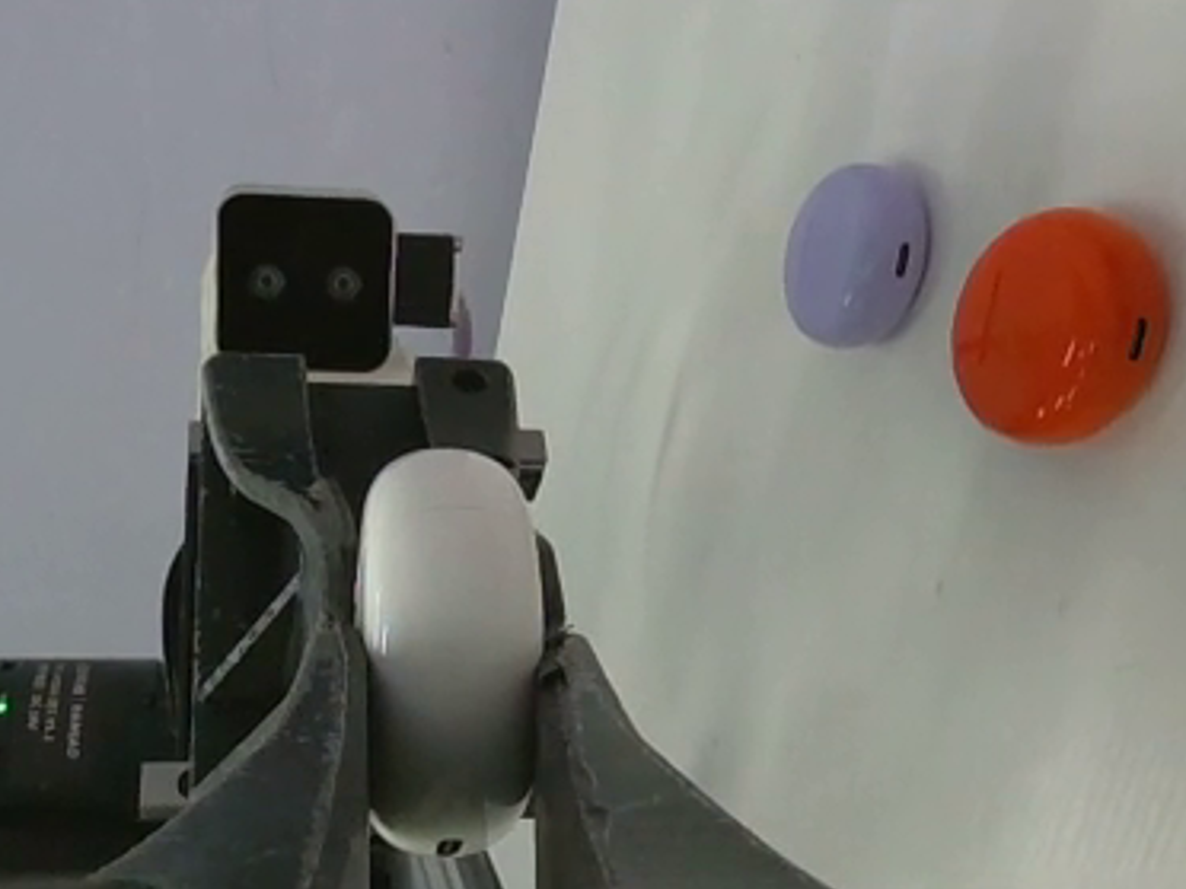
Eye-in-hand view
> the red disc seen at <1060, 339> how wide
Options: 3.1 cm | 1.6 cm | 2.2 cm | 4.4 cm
4.4 cm
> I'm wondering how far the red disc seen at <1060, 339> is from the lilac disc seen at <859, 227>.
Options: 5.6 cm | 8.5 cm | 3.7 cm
8.5 cm
